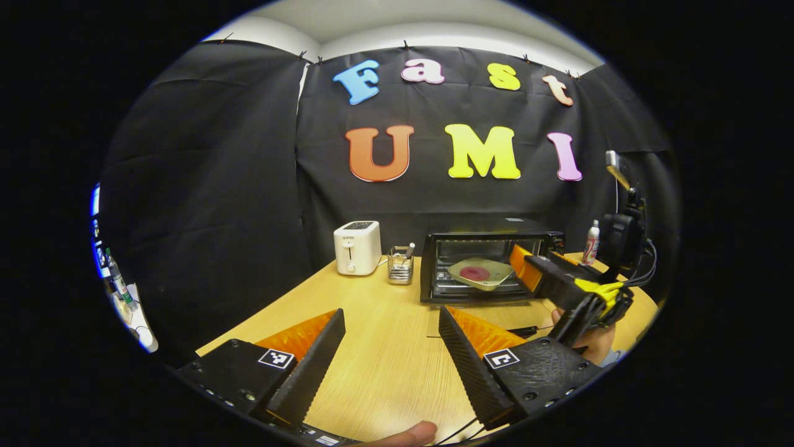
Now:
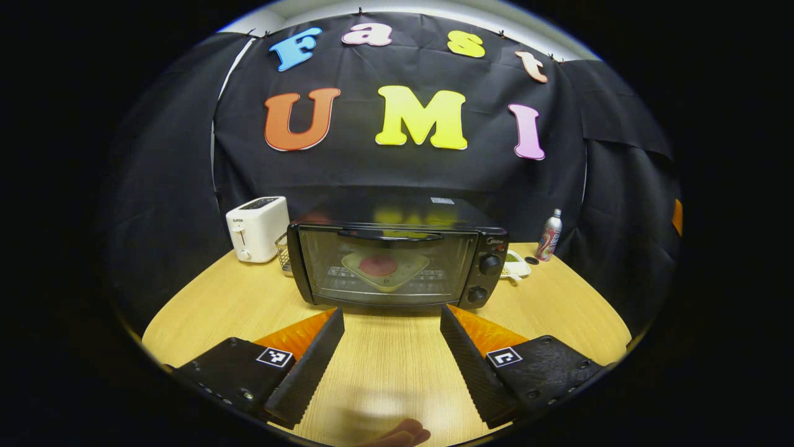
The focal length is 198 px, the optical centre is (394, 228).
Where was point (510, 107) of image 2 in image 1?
[549, 136]
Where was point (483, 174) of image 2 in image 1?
[535, 198]
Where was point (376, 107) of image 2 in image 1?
[445, 144]
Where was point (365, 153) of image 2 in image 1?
[440, 184]
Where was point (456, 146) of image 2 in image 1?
[512, 176]
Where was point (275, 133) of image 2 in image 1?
[360, 164]
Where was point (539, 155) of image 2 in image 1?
[578, 176]
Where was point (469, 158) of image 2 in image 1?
[523, 185]
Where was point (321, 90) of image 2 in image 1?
[397, 127]
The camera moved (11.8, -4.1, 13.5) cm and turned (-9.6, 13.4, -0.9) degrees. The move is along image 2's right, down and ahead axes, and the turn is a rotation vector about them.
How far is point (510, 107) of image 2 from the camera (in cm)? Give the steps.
In image 1: (549, 136)
Lens distortion: too large to triangulate
Estimated depth ≈ 55.8 cm
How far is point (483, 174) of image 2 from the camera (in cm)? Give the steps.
In image 1: (535, 198)
Lens distortion: too large to triangulate
Estimated depth ≈ 65.0 cm
